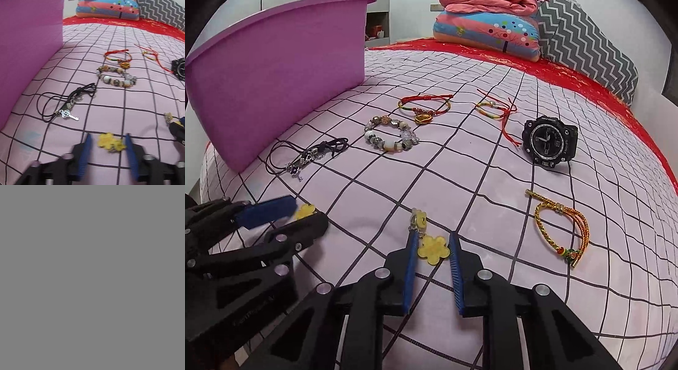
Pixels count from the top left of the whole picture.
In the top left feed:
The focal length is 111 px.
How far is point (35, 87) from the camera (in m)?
0.17
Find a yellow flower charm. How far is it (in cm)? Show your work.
Location: (109, 143)
Opposite edges: (99, 137), (124, 148)
Apparent size = sqrt((124 - 99)^2 + (148 - 137)^2) = 27 px
Real size: about 3.1 cm
Distance = focal length * real size / apparent size = 111 * 3.1 / 27 = 12.7 cm
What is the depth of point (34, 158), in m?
0.10
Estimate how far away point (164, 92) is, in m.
0.18
